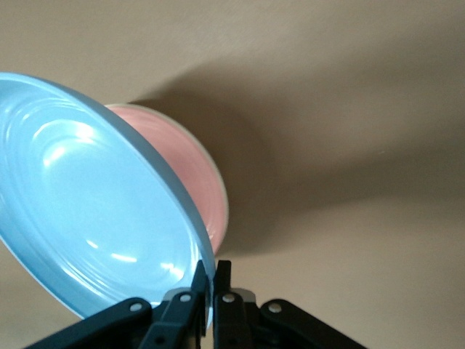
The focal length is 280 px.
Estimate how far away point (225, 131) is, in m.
0.272
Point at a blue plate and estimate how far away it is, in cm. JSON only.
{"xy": [100, 221], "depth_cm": 20.0}
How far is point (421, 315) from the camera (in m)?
0.289
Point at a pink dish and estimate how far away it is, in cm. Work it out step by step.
Pixel: (179, 148)
Edges: (140, 106), (227, 224)
Span in pixels = sqrt((227 - 140)**2 + (224 - 106)**2) = 147 px
True span ~ 14.4 cm
Distance = focal length * true span / span in pixels = 280 * 14.4 / 147 = 27.4 cm
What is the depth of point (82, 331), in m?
0.096
